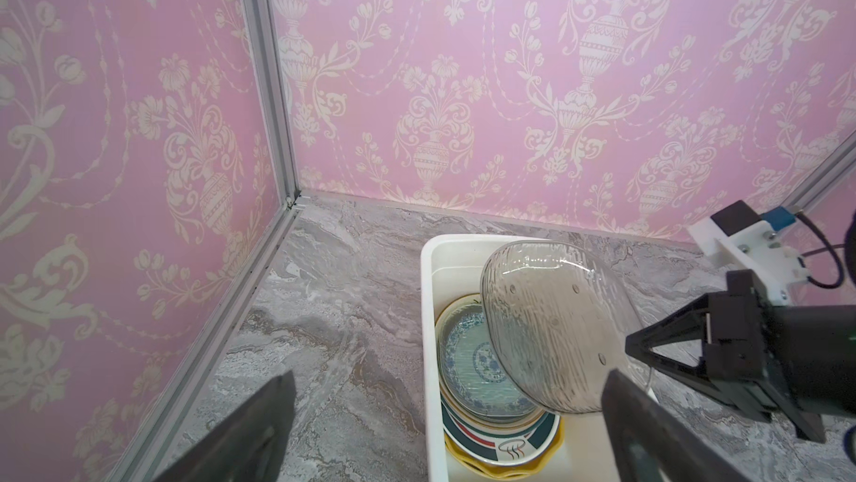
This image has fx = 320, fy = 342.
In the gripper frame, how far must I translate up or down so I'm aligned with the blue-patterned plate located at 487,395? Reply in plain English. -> Should be 301 millimeters down.
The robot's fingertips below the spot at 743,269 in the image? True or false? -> True.
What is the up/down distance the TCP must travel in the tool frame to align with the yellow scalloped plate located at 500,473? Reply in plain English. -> 331 millimeters down in the wrist view.
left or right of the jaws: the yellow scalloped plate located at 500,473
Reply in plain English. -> Right, no doubt.
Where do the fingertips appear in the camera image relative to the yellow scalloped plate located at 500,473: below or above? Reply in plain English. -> The fingertips appear above the yellow scalloped plate located at 500,473 in the camera image.
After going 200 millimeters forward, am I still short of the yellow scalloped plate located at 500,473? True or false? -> False
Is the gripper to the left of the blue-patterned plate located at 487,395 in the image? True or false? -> True
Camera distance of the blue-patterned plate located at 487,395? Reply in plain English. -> About 414 millimeters.
